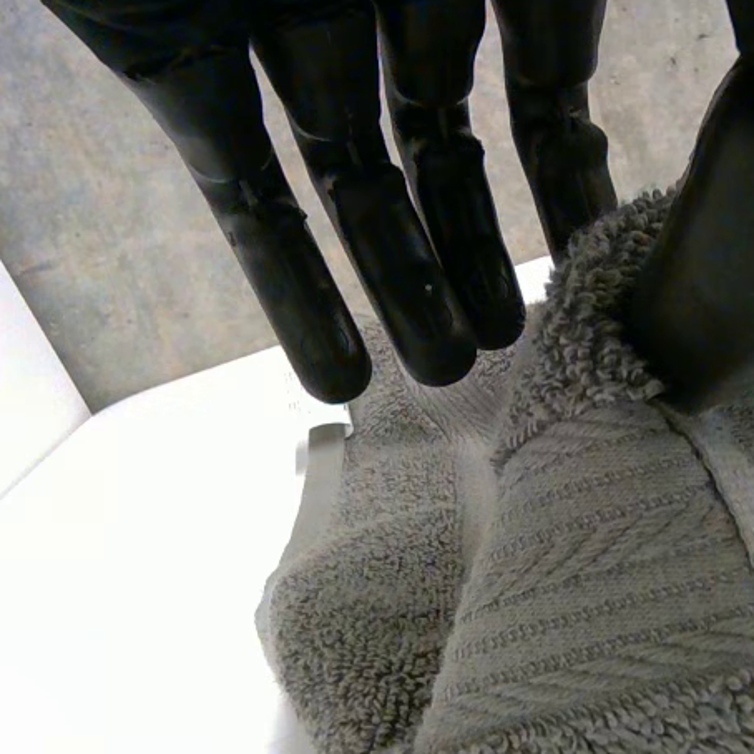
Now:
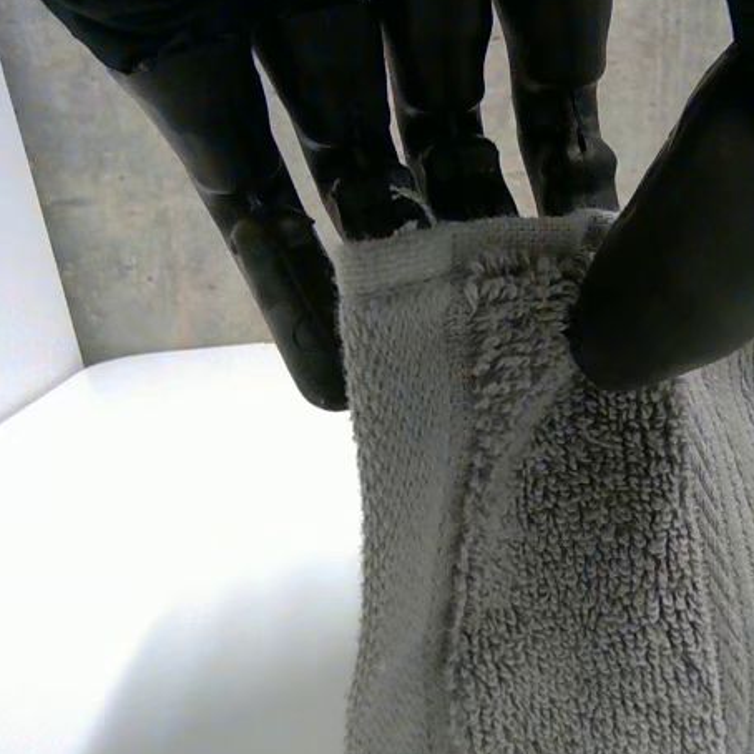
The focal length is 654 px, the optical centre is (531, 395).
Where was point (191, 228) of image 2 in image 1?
[154, 265]
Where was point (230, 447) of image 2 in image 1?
[225, 455]
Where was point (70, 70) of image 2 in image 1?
[3, 144]
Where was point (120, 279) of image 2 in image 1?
[103, 328]
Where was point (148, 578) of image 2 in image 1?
[168, 578]
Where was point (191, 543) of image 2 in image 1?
[201, 542]
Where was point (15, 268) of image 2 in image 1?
[4, 339]
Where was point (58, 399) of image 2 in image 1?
[73, 448]
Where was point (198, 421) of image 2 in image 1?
[196, 438]
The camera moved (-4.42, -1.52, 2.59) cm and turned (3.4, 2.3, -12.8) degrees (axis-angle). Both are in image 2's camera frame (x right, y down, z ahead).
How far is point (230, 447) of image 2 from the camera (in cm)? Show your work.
Match in image 1: (225, 455)
Lens distortion: small
Corrected for the turn = (225, 455) rotated by (-3.4, -2.3, 12.8) degrees = (181, 421)
Shift in x = 181 - 230 = -49 px
Pixels from centre = 181 - 531 = -350 px
Depth = (focal length * move right - pixels from centre * move ahead) / shift = (654 * (-4.42) - (-350) * 2.59) / (-49) = (-2890.68 - (-906.5)) / (-49) = -1984.18 / (-49) = 40.5 cm
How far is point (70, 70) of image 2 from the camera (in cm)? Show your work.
Match in image 1: (3, 144)
Lens distortion: small
Corrected for the turn = (3, 144) rotated by (-3.4, -2.3, 12.8) degrees = (39, 67)
Shift in x = 39 - 70 = -31 px
Pixels from centre = 39 - 531 = -492 px
Depth = (focal length * move right - pixels from centre * move ahead) / shift = (654 * (-4.42) - (-492) * 2.59) / (-31) = (-2890.68 - (-1274.28)) / (-31) = -1616.4 / (-31) = 52.1 cm
